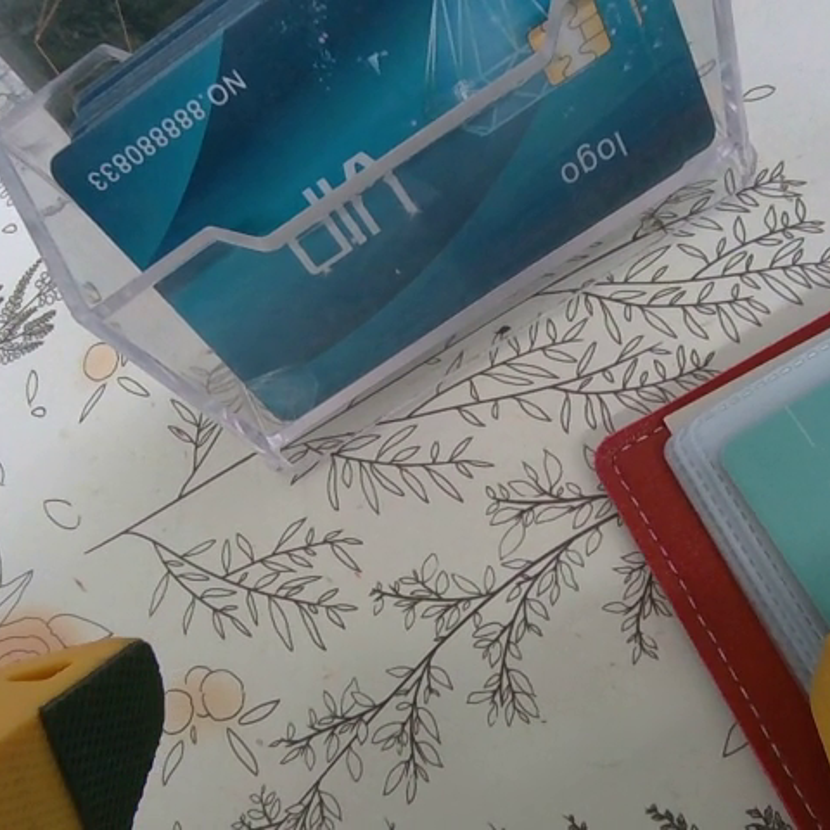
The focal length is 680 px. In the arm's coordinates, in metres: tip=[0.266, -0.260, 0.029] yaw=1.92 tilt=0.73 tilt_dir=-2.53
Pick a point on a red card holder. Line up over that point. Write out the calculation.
Red card holder: at (708, 580)
Where the gripper would land: (517, 654)
Offset right in the picture ≈ 0.032 m
Offset up in the picture ≈ 0.012 m
Picture right, in the arm's axes = (cos(yaw), sin(yaw)) = (cos(1.92), sin(1.92)) = (-0.342, 0.940)
Picture up, in the arm's axes = (-sin(yaw), cos(yaw)) = (-0.940, -0.342)
Move = offset right * picture right + offset up * picture up = 0.032 * (-0.342, 0.940) + 0.012 * (-0.940, -0.342) = (-0.022, 0.026) m
Target = tip + move = (0.266, -0.260) + (-0.022, 0.026) = (0.244, -0.234) m
Distance to move = sqrt((-0.022)^2 + 0.026^2) = 0.034 m
Lined up to begin with (within 0.02 m)? 0.034 >= 0.02, so no
